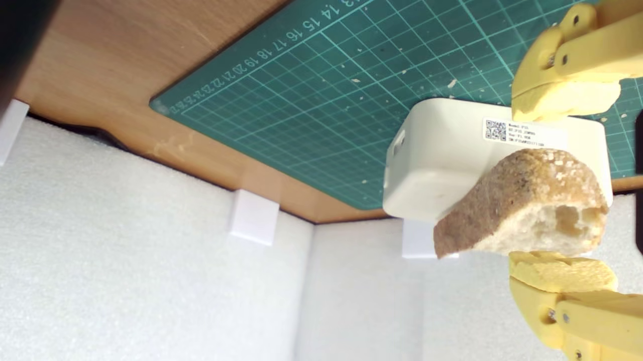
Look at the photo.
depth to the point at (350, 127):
31.9 centimetres
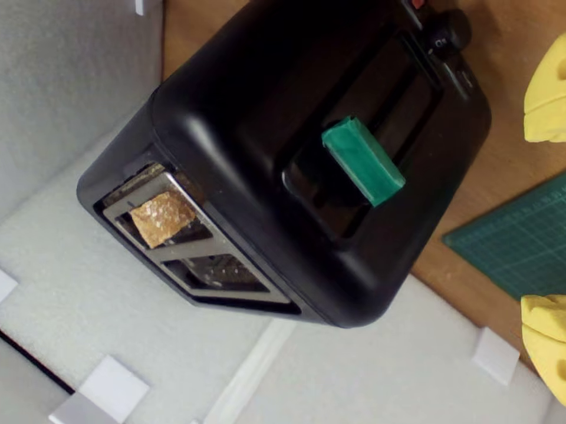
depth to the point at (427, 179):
35.8 centimetres
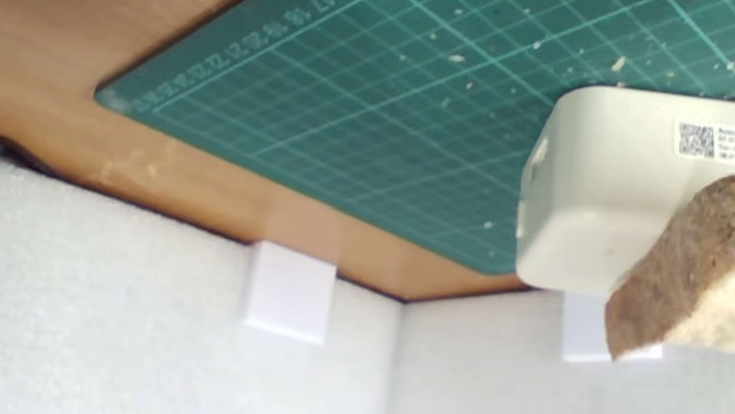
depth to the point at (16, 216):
45.7 centimetres
